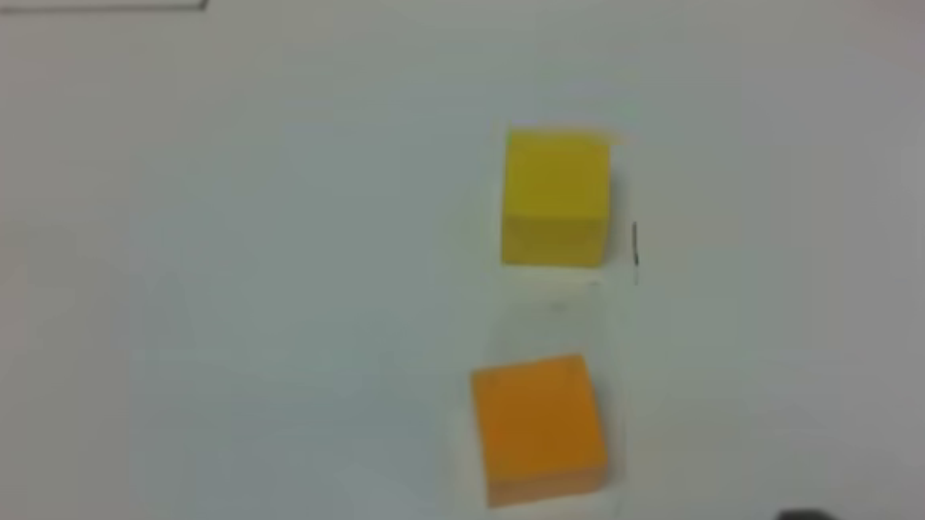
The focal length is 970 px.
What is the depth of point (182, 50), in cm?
45.8
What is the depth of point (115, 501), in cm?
35.7
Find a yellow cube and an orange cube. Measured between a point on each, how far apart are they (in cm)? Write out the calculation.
Yellow cube: at (558, 198), depth ≈ 36.5 cm
Orange cube: at (539, 428), depth ≈ 32.5 cm
Offset in the image plane ≈ 8.3 cm
Depth offset = 36.5 - 32.5 = 4.0 cm
Distance = sqrt(offset in the image plane^2 + depth offset^2) = sqrt(8.3^2 + 4.0^2) = 9.2 cm
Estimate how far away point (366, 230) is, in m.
0.407
